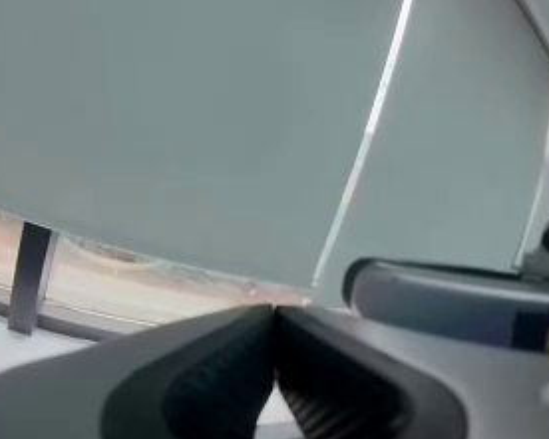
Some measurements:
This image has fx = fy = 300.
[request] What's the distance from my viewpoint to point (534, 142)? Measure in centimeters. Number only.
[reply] 157.4
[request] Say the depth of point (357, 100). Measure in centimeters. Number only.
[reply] 88.5
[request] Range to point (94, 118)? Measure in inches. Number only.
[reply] 23.8
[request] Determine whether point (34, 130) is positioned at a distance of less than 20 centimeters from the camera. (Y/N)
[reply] N
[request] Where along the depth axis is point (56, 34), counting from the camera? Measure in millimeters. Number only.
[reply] 505
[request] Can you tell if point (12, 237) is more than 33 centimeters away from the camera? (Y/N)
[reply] Y
